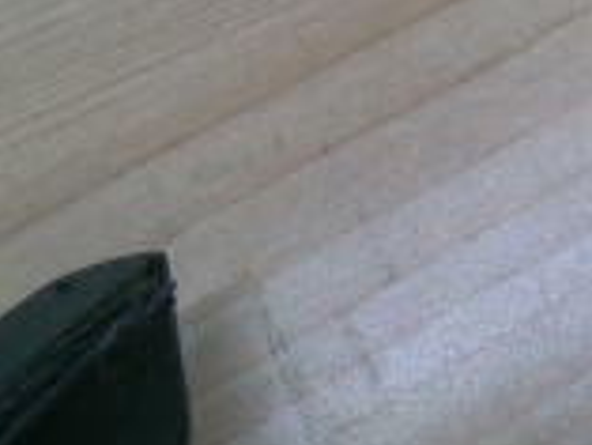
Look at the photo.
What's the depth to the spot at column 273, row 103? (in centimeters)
roughly 11.3 centimetres
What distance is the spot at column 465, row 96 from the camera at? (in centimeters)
roughly 10.8 centimetres
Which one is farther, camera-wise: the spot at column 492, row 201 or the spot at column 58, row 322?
the spot at column 492, row 201
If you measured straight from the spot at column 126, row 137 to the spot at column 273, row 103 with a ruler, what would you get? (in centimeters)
roughly 2.0 centimetres
